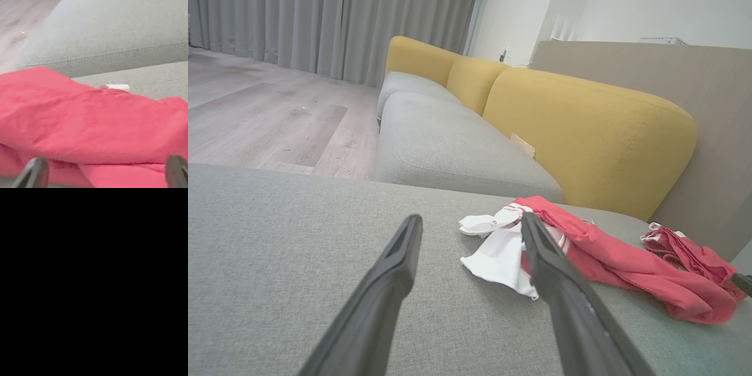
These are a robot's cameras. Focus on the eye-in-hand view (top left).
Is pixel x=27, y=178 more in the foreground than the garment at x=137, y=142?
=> Yes
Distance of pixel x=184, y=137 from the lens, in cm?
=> 20.0
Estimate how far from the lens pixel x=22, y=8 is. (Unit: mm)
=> 3116
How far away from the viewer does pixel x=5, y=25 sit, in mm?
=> 2604
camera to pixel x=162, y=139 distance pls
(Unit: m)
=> 0.200
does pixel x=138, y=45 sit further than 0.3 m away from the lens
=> Yes
